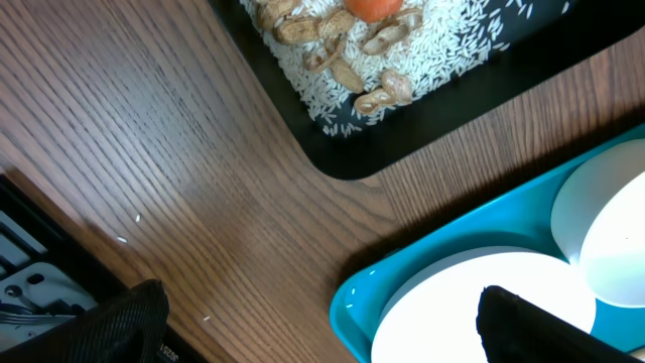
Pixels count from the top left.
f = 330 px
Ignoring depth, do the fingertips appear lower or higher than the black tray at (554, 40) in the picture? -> In the picture, the fingertips appear lower than the black tray at (554, 40).
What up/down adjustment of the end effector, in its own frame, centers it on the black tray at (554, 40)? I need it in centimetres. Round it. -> Go 6 centimetres up.
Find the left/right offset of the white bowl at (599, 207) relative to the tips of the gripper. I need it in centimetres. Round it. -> 16 centimetres to the right, approximately.
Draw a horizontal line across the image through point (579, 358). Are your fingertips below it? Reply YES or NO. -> NO.
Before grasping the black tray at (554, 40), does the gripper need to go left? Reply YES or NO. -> NO
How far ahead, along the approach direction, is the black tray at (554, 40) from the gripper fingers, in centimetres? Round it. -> Estimated 12 centimetres.
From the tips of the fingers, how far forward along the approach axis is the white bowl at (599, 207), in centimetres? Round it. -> Roughly 10 centimetres ahead of the tips.
